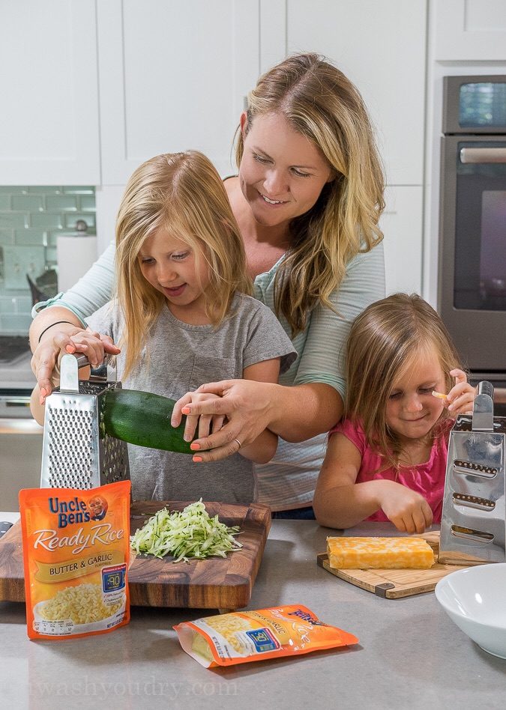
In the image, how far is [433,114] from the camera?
2.27 metres

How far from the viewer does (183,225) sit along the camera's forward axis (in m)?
1.20

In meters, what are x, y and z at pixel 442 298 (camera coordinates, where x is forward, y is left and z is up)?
(2.33, -0.56, 0.17)

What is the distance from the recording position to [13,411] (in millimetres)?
2320

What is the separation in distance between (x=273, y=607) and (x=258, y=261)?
2.36ft

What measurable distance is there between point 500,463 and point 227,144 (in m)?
1.63

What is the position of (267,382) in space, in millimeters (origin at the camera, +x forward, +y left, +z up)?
(1288, -23, -44)

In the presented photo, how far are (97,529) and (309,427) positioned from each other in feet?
1.65

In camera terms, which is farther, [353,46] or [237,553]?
[353,46]

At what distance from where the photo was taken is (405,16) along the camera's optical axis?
89.9 inches

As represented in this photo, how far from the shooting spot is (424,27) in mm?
2277

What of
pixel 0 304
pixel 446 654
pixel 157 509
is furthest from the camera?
pixel 0 304

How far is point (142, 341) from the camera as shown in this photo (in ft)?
4.34

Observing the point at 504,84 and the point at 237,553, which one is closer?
the point at 237,553

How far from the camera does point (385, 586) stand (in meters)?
1.00

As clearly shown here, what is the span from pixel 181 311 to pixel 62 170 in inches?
51.9

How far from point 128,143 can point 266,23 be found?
0.54m

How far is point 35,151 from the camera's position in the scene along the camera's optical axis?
2.47 m

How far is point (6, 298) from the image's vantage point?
296cm

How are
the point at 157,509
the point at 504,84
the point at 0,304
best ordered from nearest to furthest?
1. the point at 157,509
2. the point at 504,84
3. the point at 0,304

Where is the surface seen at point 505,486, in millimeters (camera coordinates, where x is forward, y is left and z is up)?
(1038, -331, -172)

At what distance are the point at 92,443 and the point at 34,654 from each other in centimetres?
26

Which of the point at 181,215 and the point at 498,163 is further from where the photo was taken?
the point at 498,163
